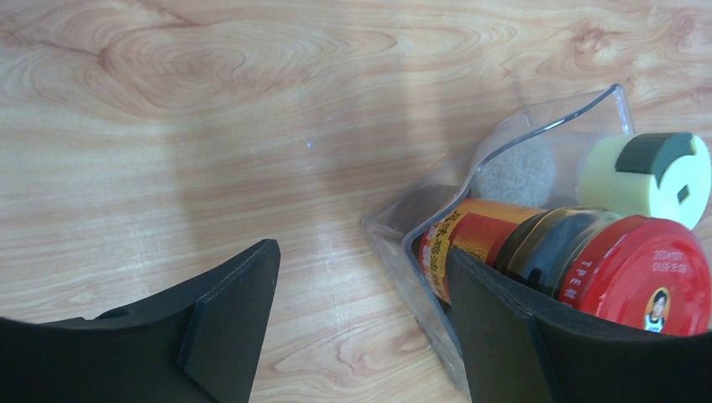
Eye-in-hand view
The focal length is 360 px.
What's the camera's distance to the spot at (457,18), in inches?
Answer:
9.0in.
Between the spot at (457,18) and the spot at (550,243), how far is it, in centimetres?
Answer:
16.6cm.
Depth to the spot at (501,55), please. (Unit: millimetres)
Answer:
245mm.
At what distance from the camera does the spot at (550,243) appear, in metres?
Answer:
0.127m.
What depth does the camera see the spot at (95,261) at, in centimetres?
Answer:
17.1cm.
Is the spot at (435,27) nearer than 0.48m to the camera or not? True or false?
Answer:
True.
